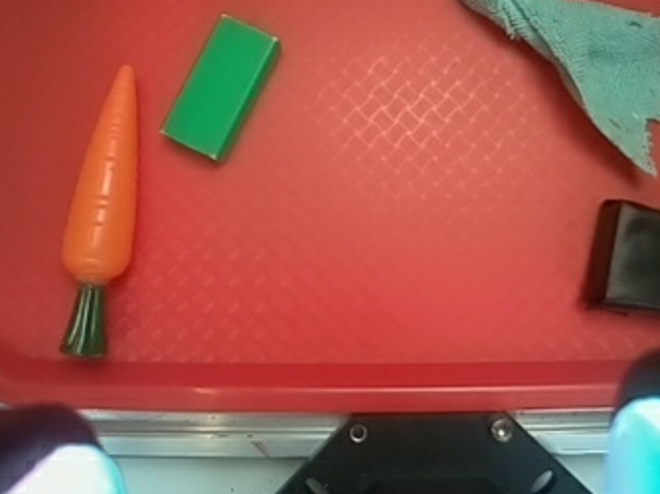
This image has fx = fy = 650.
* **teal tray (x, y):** Not in this picture
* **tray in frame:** Yes
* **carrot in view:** Yes
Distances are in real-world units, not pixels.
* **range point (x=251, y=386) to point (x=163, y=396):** 1.6 in
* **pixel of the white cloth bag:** Can't see any white cloth bag
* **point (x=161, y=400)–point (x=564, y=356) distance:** 7.4 in
